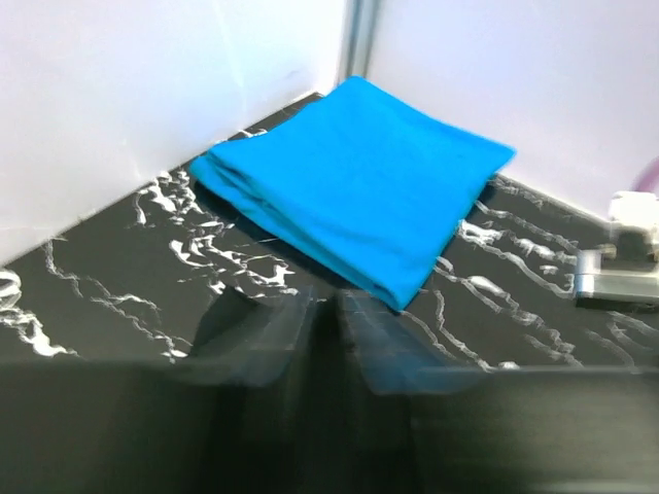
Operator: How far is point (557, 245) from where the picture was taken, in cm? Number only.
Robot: 35.1
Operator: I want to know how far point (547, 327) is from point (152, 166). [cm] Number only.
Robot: 34.3
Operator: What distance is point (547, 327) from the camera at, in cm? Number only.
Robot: 29.1
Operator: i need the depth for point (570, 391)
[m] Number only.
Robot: 0.033
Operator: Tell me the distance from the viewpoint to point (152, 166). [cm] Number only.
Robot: 34.7
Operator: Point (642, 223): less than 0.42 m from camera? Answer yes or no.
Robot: yes
